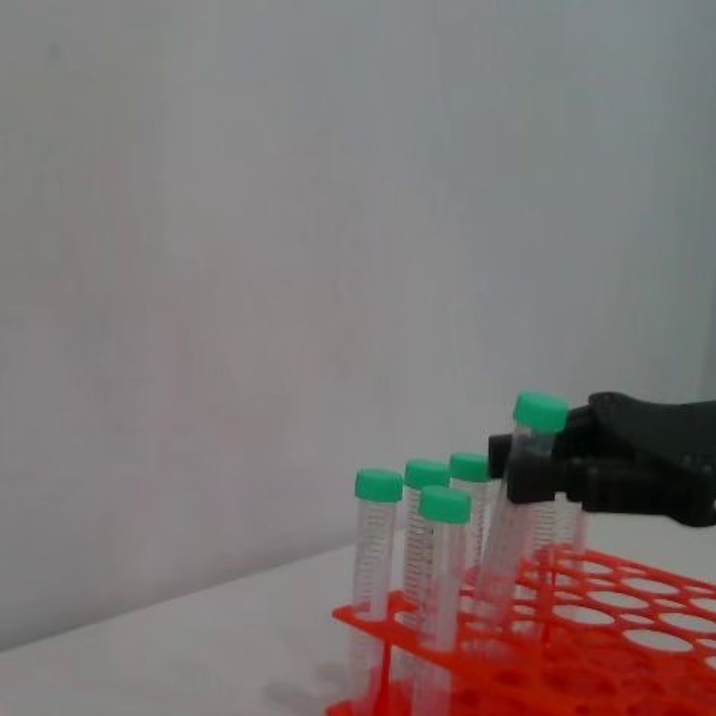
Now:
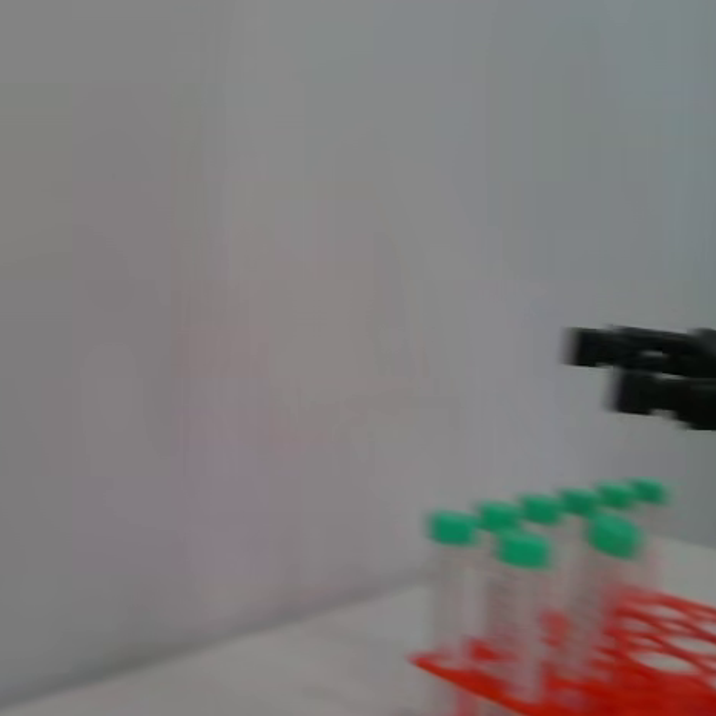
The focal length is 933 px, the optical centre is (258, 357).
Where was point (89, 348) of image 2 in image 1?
[13, 300]
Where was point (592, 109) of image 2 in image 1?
[535, 69]
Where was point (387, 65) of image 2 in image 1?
[328, 15]
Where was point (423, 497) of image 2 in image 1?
[359, 455]
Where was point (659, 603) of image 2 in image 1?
[586, 559]
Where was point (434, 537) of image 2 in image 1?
[361, 494]
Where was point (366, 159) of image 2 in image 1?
[305, 111]
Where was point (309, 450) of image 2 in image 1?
[244, 408]
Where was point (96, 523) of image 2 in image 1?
[20, 480]
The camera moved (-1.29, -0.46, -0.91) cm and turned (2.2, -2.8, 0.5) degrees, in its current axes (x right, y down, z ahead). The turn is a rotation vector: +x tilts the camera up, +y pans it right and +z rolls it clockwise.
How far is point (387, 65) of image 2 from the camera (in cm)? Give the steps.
Match in image 1: (328, 15)
Lens distortion: small
Corrected for the turn = (328, 15) rotated by (-2.2, 2.8, -0.5) degrees = (370, 53)
Parallax in x = 370 - 387 = -17 px
Pixels from centre = 370 - 258 = 112 px
Depth = (focal length · move right - pixels from centre · move ahead) / parallax = (933 · (-1.29) - 112 · (-0.91)) / (-17) = (-1203.57 - (-101.92)) / (-17) = -1101.65 / (-17) = 64.8 cm
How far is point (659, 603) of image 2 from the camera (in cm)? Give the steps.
Match in image 1: (586, 559)
Lens distortion: small
Corrected for the turn = (586, 559) rotated by (-2.2, 2.8, -0.5) degrees = (643, 598)
Parallax in x = 643 - 659 = -16 px
Pixels from centre = 643 - 258 = 385 px
Depth = (focal length · move right - pixels from centre · move ahead) / parallax = (933 · (-1.29) - 385 · (-0.91)) / (-16) = (-1203.57 - (-350.35)) / (-16) = -853.22 / (-16) = 53.3 cm
